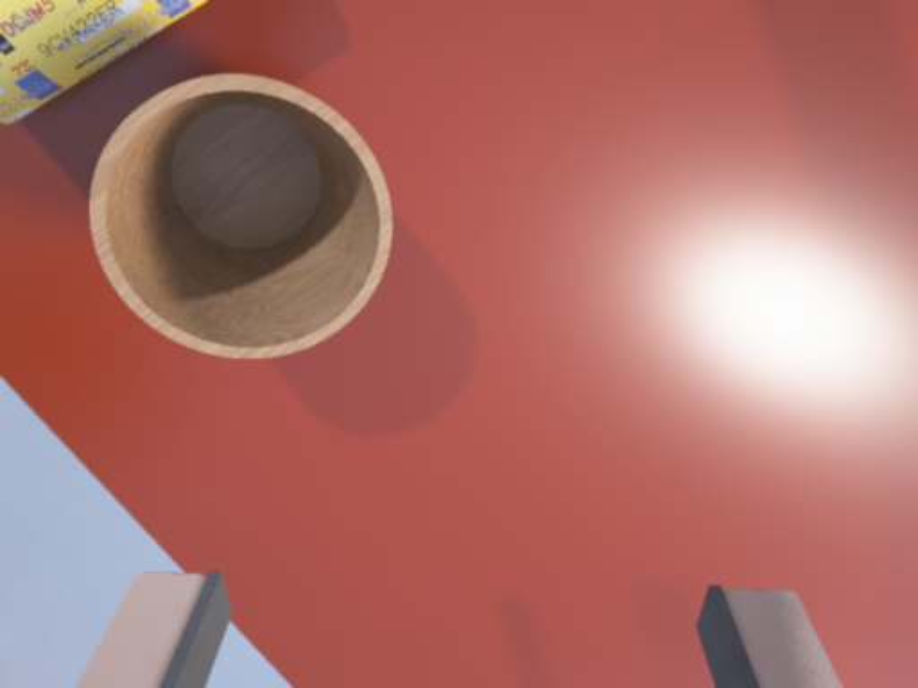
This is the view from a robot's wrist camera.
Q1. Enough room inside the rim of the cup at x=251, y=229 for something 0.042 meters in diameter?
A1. Yes

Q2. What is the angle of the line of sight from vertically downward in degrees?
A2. 30

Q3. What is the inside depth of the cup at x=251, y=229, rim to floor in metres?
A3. 0.088

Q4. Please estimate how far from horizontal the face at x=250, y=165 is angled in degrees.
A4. 0

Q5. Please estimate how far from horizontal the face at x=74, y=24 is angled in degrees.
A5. 30

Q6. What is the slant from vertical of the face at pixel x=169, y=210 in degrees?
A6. 14

